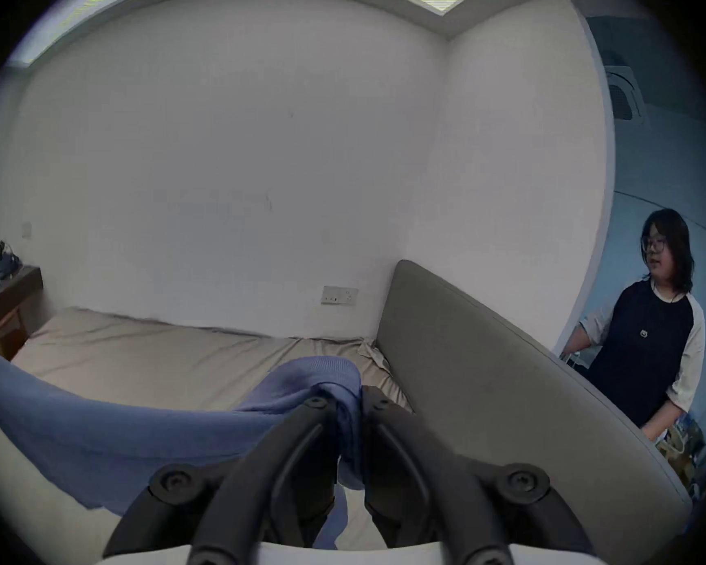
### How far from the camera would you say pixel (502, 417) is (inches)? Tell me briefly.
The picture puts pixel (502, 417) at a depth of 17.7 in.

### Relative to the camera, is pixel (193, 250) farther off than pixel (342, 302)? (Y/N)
N

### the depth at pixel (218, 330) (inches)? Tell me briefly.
Looking through the camera, pixel (218, 330) is about 40.0 in away.

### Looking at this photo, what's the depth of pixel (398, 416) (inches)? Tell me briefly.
The z-distance from the camera to pixel (398, 416) is 3.0 in.

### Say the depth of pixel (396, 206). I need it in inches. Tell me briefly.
The depth of pixel (396, 206) is 41.7 in.

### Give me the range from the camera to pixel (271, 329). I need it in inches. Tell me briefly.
The depth of pixel (271, 329) is 43.7 in.

